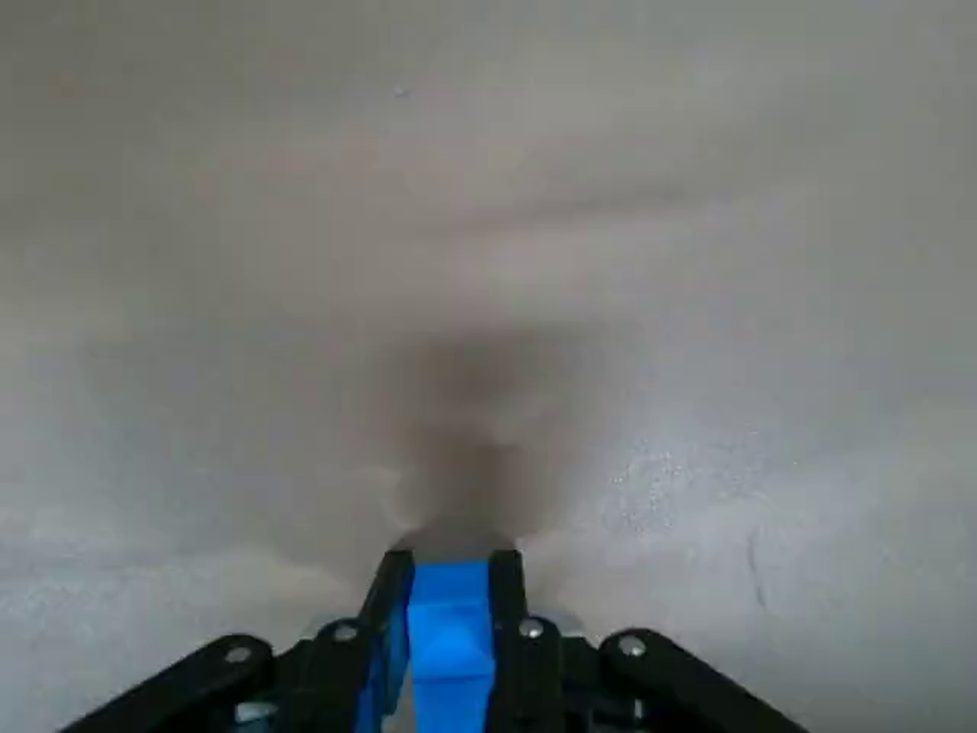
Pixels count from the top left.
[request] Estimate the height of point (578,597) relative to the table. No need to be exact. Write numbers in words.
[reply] zero millimetres
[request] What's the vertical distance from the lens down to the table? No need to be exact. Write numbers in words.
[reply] one hundred forty-five millimetres
